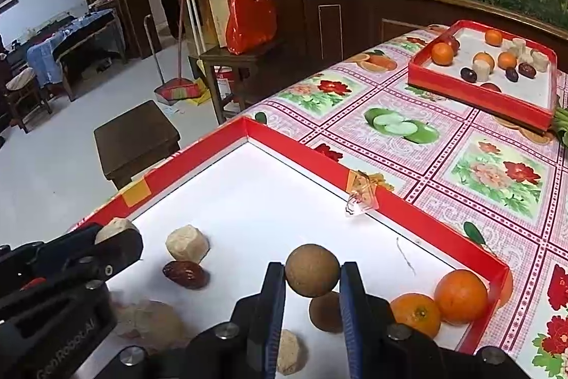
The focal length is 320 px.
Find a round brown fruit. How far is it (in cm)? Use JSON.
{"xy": [312, 268], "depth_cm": 11.1}
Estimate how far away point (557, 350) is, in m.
0.133
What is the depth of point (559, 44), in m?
0.715
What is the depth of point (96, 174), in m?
1.483
